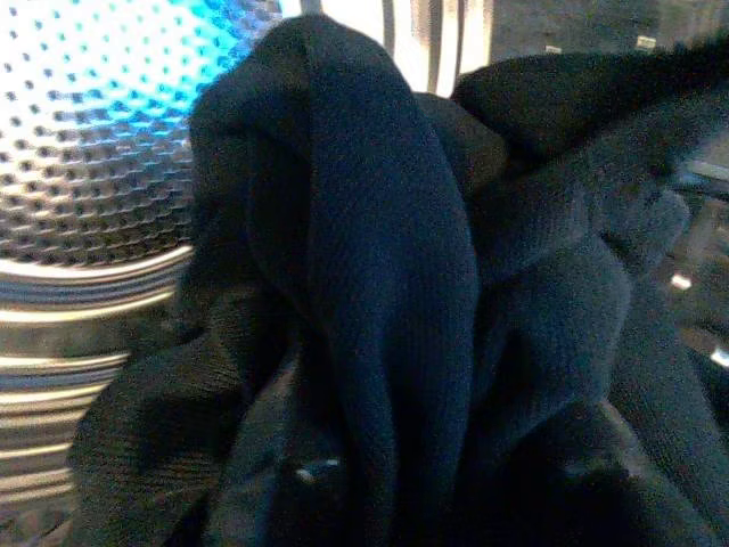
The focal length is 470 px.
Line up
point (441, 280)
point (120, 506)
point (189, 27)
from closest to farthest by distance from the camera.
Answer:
point (441, 280)
point (120, 506)
point (189, 27)

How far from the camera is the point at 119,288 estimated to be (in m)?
0.39

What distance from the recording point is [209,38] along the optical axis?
0.34 m

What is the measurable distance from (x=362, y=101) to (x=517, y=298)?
3.5cm

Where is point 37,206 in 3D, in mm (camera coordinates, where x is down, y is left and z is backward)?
(-47, 247, -342)

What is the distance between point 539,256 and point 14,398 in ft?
1.38

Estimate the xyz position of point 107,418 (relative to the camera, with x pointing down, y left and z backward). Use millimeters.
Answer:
(30, 54, -94)

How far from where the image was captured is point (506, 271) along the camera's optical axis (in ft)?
0.22

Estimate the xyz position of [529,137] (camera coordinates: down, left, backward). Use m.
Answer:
(-0.022, -0.027, -0.078)

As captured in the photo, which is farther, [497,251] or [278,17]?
[278,17]

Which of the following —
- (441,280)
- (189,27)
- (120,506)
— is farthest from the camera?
(189,27)

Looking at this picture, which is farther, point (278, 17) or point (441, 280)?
point (278, 17)

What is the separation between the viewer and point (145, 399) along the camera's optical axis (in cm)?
9.2

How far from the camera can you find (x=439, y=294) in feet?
0.20

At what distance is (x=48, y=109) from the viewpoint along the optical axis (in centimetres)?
31.9

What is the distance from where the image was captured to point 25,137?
32.2cm

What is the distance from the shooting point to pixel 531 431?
0.199 feet

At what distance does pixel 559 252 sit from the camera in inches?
2.71

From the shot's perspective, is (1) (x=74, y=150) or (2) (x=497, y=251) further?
(1) (x=74, y=150)

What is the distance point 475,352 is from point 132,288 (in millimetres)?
393

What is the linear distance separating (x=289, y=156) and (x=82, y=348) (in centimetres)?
38.2

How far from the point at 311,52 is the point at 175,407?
0.07 metres

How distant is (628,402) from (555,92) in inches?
2.19
